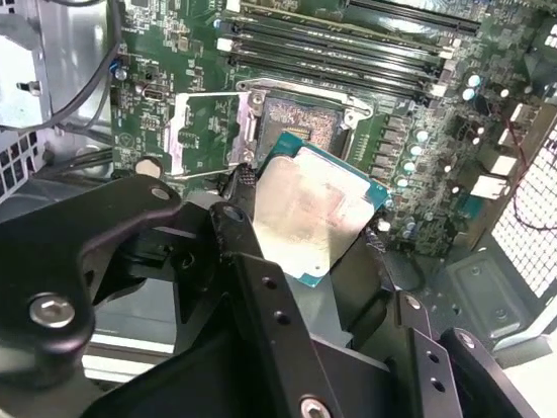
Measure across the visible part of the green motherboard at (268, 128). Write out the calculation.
Physical span ≈ 29.5 cm
Edge pixels: (113, 128), (502, 128)
Span in pixels = 502 - 113 = 389 px
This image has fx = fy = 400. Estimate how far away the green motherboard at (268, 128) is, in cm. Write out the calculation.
Depth = focal length * physical span / span in pixels = 400 * 29.5 / 389 = 30.3 cm
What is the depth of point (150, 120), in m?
0.307
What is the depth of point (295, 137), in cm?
13.4
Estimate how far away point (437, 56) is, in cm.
27.1
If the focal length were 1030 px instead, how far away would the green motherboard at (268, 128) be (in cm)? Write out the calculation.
Depth = focal length * physical span / span in pixels = 1030 * 29.5 / 389 = 78.1 cm
